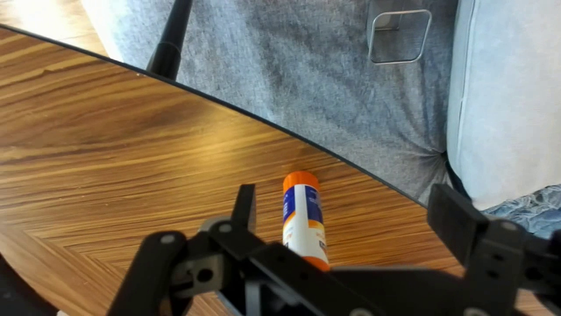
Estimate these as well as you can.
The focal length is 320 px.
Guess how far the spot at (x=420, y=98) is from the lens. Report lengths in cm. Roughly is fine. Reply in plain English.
The z-distance from the camera to the spot at (x=420, y=98) is 72 cm.

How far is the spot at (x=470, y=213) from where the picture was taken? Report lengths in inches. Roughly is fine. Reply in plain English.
The distance between the lens and the spot at (x=470, y=213) is 5 in.

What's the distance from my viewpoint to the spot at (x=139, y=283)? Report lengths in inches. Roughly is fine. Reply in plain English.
The depth of the spot at (x=139, y=283) is 3 in.

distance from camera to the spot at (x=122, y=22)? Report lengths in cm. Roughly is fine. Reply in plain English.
From the viewpoint of this photo, the spot at (x=122, y=22) is 65 cm away.

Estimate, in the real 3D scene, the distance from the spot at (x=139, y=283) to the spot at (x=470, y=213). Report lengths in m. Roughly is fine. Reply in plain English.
From the spot at (x=139, y=283) to the spot at (x=470, y=213) it is 0.12 m.

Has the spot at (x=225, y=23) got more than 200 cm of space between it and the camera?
no

